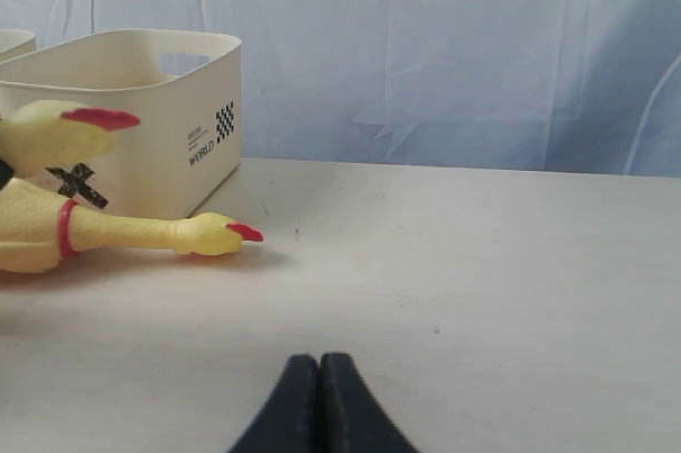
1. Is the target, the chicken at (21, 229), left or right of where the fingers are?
left
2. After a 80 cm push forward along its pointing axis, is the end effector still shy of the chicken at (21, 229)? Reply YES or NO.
NO
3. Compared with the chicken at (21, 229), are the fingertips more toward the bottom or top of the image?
bottom
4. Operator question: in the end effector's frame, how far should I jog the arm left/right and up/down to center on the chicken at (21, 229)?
23.4 cm left / 7.3 cm down
